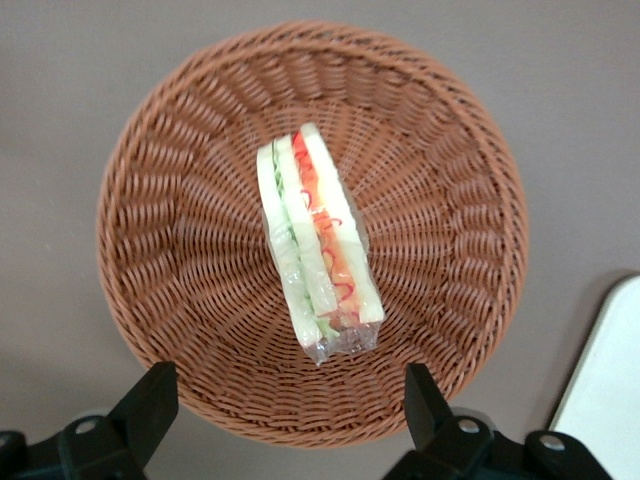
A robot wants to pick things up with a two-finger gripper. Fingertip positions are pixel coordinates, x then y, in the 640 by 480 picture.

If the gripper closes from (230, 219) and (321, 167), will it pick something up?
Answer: No

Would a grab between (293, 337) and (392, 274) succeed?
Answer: Yes

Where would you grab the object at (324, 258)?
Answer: [[270, 303], [381, 235]]

